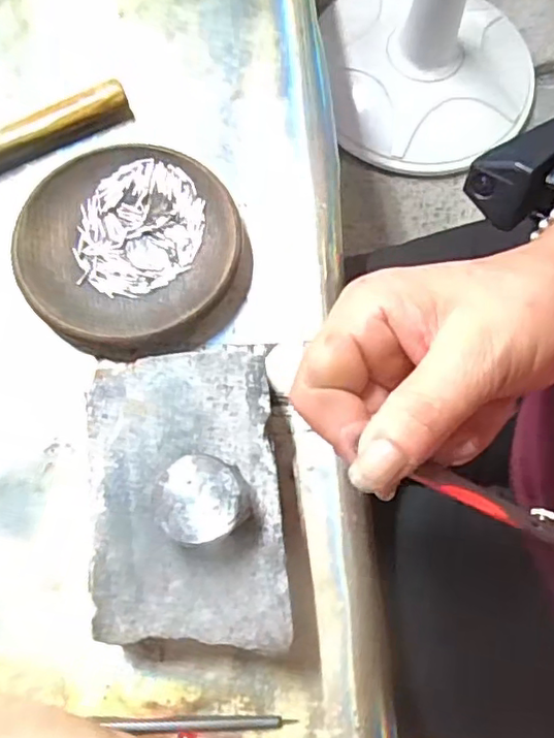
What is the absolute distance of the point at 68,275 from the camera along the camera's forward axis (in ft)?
1.075

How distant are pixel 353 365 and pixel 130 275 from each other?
0.535 feet

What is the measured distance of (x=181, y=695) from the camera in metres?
0.277

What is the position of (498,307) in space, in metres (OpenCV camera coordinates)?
(0.073, -0.021, 0.203)

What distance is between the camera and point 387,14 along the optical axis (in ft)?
3.190

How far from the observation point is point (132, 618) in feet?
0.822

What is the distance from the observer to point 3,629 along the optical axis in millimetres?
285

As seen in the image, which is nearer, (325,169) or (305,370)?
(305,370)

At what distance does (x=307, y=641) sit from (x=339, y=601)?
23 mm

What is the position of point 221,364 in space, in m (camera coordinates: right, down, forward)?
(-0.024, -0.002, 0.280)

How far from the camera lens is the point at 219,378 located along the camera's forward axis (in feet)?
0.913

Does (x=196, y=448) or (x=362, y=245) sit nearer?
(x=196, y=448)

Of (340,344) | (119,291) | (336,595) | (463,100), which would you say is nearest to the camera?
(340,344)

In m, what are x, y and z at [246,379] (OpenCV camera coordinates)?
(-0.013, 0.004, 0.278)

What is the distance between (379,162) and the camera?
946mm

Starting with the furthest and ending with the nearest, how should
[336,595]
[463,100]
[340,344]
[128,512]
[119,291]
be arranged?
[463,100]
[119,291]
[336,595]
[128,512]
[340,344]

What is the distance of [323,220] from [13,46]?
0.712ft

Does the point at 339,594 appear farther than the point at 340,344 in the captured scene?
Yes

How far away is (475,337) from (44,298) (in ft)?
0.699

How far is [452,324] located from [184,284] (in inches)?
6.49

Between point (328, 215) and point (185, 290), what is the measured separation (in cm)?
9.2

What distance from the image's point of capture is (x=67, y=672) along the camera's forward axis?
28.0 cm

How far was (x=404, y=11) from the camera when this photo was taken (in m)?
0.960
